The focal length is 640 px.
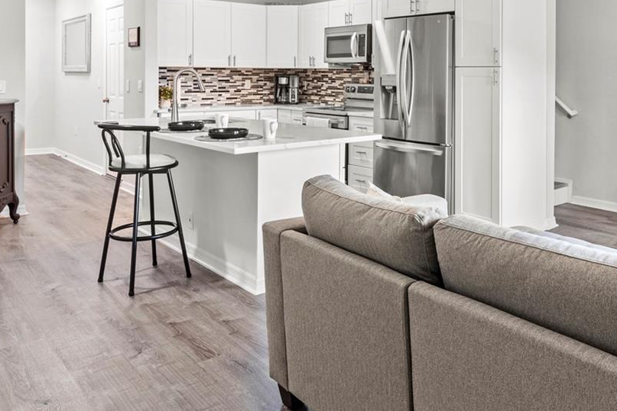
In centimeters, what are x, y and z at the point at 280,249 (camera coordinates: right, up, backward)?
(-9, -15, -225)

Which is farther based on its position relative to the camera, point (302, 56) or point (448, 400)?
point (302, 56)

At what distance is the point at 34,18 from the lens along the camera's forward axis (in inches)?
362

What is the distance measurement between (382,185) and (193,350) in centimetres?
312

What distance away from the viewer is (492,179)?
4826 mm

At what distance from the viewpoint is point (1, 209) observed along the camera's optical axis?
5328mm

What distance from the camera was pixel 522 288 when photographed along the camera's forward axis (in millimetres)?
1440

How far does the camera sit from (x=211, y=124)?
463cm

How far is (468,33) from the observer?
15.7 ft

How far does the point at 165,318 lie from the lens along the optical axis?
3314mm

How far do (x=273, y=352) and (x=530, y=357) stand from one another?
121cm

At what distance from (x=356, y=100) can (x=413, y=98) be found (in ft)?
4.60

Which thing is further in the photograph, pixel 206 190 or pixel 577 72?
pixel 577 72

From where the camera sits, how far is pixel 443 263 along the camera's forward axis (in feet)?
5.46

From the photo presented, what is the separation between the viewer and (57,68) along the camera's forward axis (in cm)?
939

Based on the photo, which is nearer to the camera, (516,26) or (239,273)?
(239,273)

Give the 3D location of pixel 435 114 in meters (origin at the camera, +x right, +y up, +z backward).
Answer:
(1.05, 0.75, -5.11)

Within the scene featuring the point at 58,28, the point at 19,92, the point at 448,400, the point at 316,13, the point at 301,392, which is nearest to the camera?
the point at 448,400

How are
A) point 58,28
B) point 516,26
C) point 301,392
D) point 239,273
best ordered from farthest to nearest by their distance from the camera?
1. point 58,28
2. point 516,26
3. point 239,273
4. point 301,392

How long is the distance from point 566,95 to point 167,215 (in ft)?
12.4

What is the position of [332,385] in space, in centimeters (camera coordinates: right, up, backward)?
(8, -56, -207)

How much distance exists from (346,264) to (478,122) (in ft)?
10.8

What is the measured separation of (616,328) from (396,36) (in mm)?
4414
